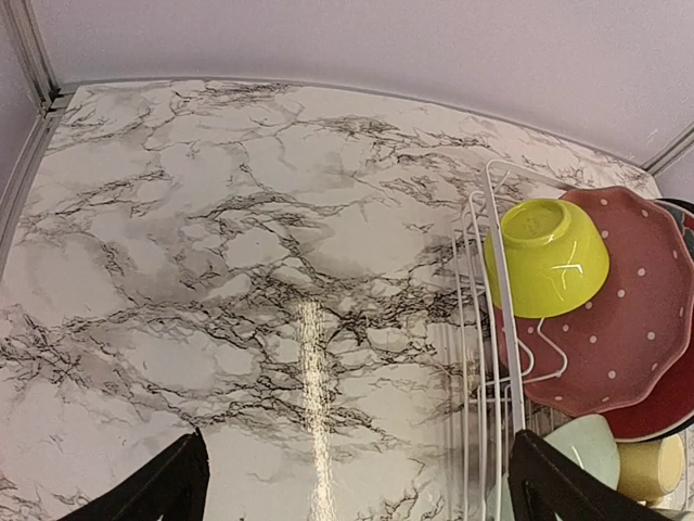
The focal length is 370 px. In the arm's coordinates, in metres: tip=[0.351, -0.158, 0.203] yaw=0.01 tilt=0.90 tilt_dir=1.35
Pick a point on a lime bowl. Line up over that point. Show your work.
Lime bowl: pixel (557, 257)
Where the gripper would land: (292, 439)
Offset right in the picture: about 0.166 m
Offset up in the picture: about 0.111 m
Picture right, in the arm's axes = (cos(yaw), sin(yaw)) = (cos(0.01), sin(0.01)) = (1.000, 0.010)
Picture up, in the arm's axes = (-sin(yaw), cos(yaw)) = (-0.010, 1.000)
Move = offset right * picture right + offset up * picture up = 0.166 * (1.000, 0.010) + 0.111 * (-0.010, 1.000) = (0.165, 0.113) m
Target = tip + move = (0.351, -0.158) + (0.165, 0.113) = (0.516, -0.045) m
Length of the move = sqrt(0.165^2 + 0.113^2) = 0.200 m
Lined up to begin with (within 0.02 m)? 0.200 >= 0.02, so no
